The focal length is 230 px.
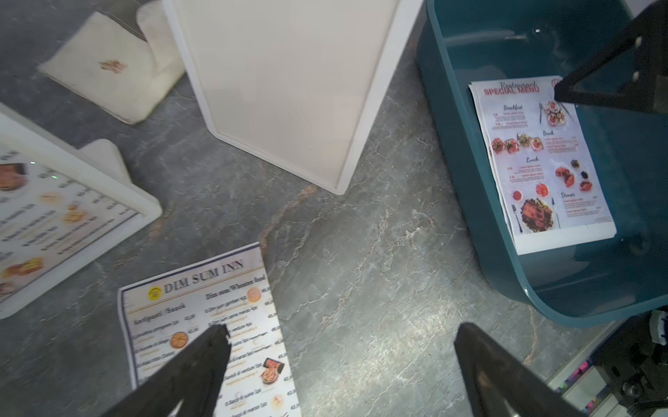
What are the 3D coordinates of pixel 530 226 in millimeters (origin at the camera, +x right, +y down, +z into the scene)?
(234, 24, 284)

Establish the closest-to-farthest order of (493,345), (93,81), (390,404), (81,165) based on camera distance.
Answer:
(493,345)
(81,165)
(390,404)
(93,81)

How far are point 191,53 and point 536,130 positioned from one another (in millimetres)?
400

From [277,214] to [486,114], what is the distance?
0.295 meters

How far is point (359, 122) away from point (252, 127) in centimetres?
11.8

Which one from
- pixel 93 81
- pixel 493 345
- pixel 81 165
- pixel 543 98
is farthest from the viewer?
pixel 543 98

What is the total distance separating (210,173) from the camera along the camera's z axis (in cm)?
26.5

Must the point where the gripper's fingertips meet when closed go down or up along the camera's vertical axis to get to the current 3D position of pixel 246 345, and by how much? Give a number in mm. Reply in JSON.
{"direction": "down", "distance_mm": 80}

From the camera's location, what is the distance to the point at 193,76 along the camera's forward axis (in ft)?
0.681

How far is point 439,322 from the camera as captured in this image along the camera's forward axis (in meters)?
0.253

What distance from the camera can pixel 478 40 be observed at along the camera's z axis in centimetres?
33.4

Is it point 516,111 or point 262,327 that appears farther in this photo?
point 516,111

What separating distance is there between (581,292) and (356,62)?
318mm

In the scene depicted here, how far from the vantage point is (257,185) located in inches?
10.53

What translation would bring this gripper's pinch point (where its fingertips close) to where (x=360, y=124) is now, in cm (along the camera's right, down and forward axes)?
(1.8, -10.8, 8.5)

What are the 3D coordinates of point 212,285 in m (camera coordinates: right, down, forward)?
(-0.128, 0.077, 0.241)

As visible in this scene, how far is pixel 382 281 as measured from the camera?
0.844 feet

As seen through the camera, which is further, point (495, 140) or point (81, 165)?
point (495, 140)

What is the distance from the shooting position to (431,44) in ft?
0.838

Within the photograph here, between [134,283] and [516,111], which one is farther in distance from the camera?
[516,111]

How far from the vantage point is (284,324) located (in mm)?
240

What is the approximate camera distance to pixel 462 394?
0.789 feet

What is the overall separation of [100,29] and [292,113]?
295mm

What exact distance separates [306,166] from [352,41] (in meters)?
0.132

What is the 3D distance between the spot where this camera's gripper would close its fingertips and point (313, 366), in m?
0.173

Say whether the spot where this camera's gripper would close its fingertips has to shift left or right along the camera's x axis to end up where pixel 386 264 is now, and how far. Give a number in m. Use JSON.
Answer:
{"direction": "right", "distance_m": 0.055}

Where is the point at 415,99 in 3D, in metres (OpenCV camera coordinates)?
(0.104, -0.131, 0.310)
